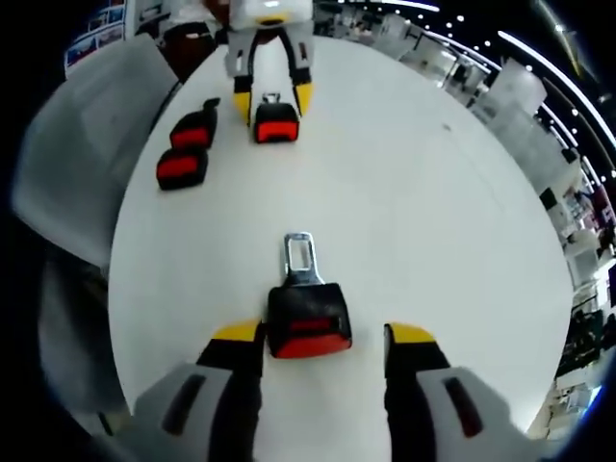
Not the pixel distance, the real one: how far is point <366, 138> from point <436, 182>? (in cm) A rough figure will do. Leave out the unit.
12
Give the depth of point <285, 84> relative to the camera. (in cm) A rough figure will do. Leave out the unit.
32
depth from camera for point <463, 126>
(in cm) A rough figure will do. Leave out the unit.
45
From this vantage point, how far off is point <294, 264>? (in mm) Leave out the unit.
153
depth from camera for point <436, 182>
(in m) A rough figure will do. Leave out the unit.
0.24
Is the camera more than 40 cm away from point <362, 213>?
No.
